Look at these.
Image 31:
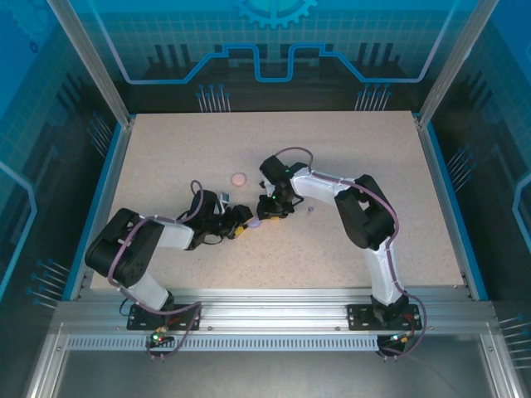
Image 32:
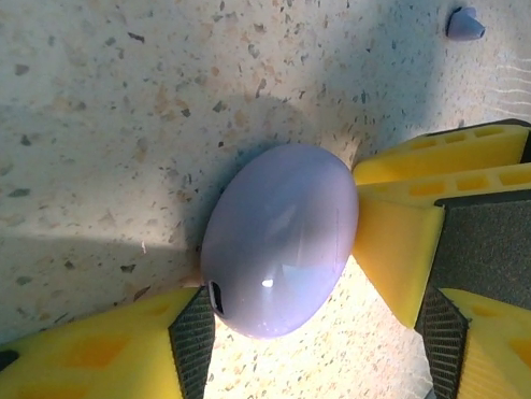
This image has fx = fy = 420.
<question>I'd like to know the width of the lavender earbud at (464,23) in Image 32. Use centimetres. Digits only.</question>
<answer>1.5</answer>
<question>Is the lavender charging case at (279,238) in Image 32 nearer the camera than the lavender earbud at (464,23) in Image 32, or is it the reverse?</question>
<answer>lavender charging case</answer>
